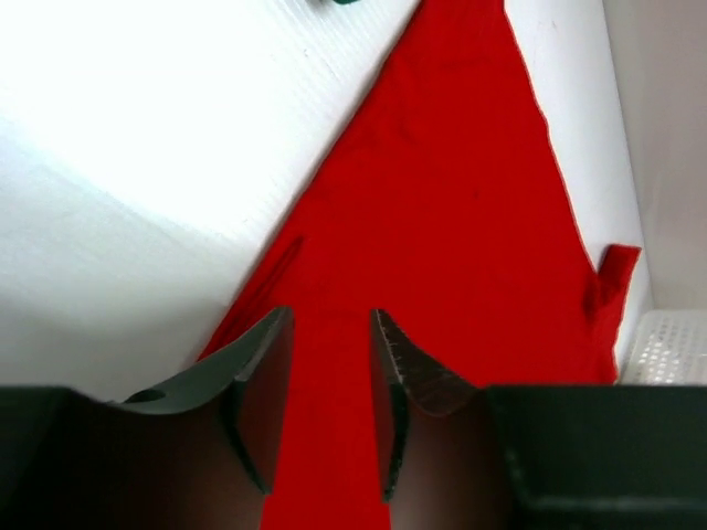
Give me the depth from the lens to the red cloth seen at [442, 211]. The depth is 25.5 centimeters.
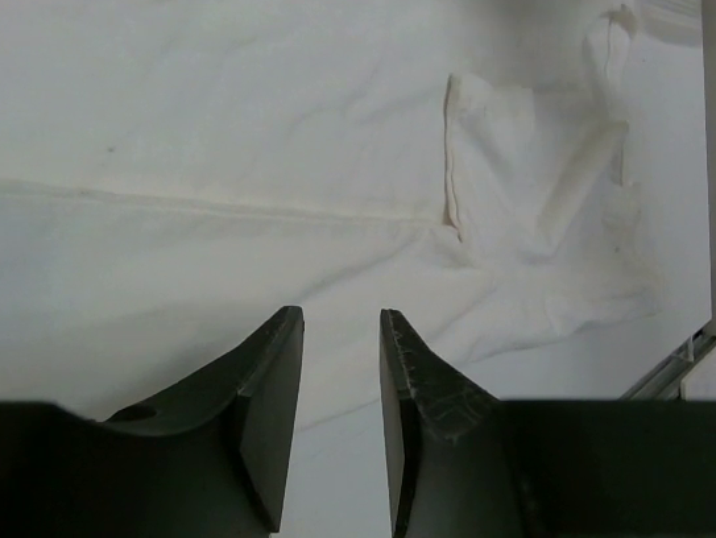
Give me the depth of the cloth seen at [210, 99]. The depth is 19.1 centimeters.
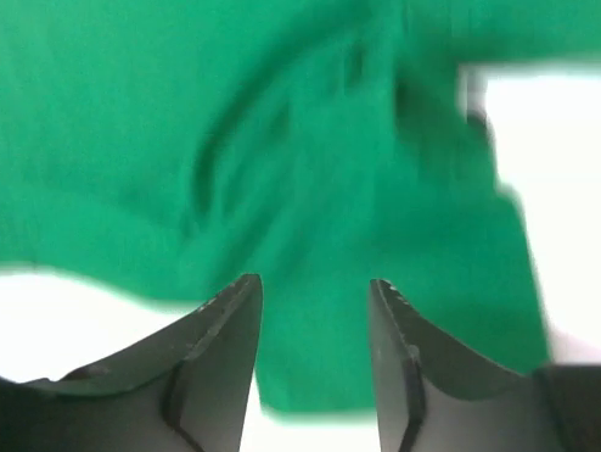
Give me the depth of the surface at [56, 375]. The depth is 41.3 centimeters.
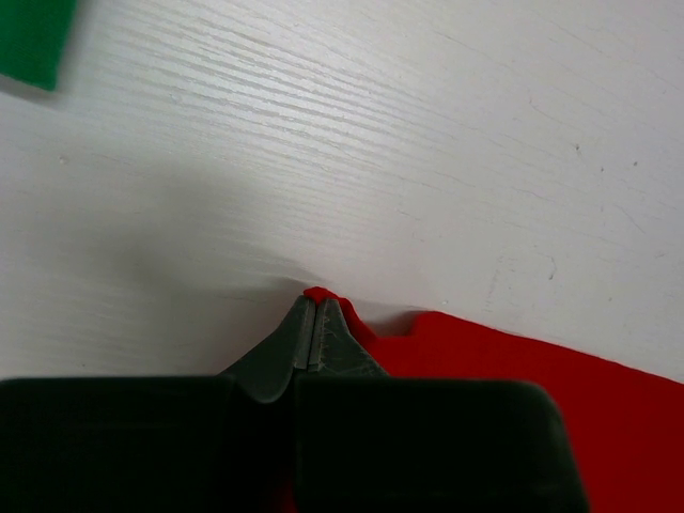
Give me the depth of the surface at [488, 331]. The depth is 19.5 centimeters.
